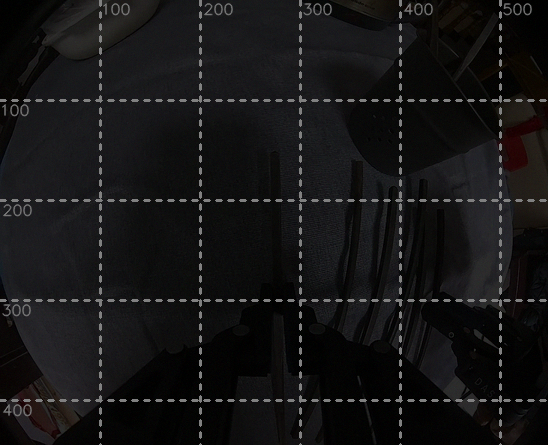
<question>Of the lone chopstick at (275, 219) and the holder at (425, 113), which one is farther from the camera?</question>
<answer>lone chopstick</answer>
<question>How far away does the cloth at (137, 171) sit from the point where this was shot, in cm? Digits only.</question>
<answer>11.9</answer>
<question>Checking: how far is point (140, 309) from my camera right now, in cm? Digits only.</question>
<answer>11.5</answer>
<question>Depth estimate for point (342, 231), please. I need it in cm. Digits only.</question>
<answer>13.8</answer>
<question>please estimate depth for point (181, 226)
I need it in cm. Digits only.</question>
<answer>12.3</answer>
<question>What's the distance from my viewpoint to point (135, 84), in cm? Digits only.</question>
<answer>12.0</answer>
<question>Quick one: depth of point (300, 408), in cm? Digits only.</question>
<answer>12.9</answer>
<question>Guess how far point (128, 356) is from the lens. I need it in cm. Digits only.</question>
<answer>11.0</answer>
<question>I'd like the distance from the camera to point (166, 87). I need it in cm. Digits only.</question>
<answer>12.5</answer>
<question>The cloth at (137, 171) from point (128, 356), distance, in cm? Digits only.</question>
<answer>13.7</answer>
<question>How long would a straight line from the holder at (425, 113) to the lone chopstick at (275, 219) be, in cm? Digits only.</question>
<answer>11.3</answer>
